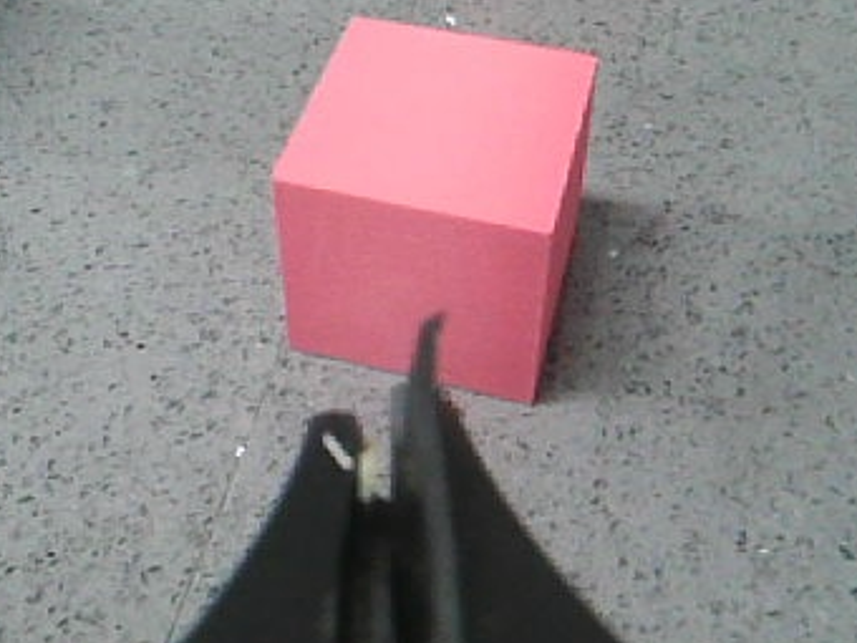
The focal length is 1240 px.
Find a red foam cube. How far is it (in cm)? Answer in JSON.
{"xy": [429, 170], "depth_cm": 26.7}
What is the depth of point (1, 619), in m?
0.259
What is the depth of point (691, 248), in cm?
32.9
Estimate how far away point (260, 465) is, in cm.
28.4
